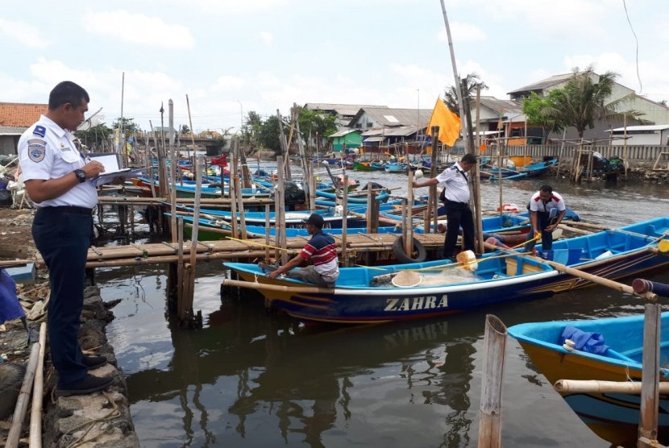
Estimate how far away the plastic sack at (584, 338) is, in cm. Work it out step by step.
Endpoints: (560, 334), (608, 347)
Actual size ≈ 40.8 cm
Size in the image = √((608 − 560)² + (347 − 334)²) = 50 px
Focal length ≈ 500 px
Distance = focal length × actual size ÷ size in the image = 500 × 40.8 ÷ 50 = 408.0 cm
